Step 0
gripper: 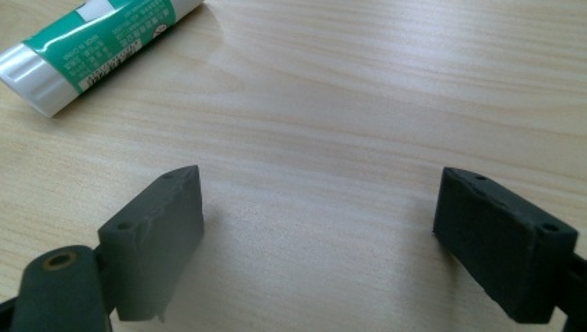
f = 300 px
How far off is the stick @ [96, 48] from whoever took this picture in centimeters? 12.1
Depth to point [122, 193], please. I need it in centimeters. 11.0
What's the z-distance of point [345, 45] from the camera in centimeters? 14.8
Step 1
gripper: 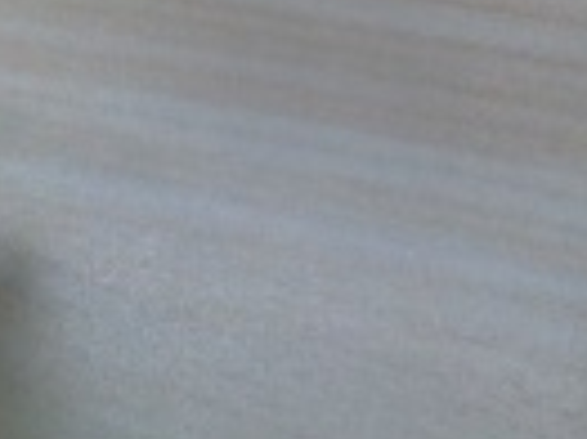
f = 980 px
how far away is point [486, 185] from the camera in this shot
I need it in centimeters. 11.2
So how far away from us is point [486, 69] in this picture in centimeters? 11.8
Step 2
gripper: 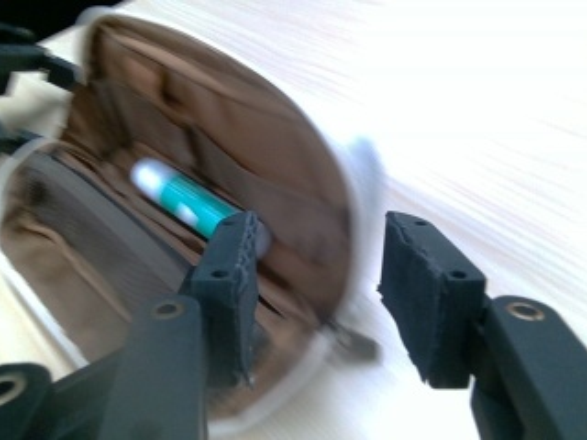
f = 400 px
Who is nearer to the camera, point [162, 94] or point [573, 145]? point [162, 94]
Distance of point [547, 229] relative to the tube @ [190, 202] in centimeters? 20.4
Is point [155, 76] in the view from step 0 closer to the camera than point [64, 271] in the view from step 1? No.
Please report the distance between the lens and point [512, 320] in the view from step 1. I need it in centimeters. 10.7
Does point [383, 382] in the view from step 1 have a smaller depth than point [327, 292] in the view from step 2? Yes.
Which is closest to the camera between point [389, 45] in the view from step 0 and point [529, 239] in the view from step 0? point [529, 239] in the view from step 0
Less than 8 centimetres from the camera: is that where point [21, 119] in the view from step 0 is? No.
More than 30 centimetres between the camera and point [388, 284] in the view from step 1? No.
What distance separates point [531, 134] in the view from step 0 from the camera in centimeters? 12.3
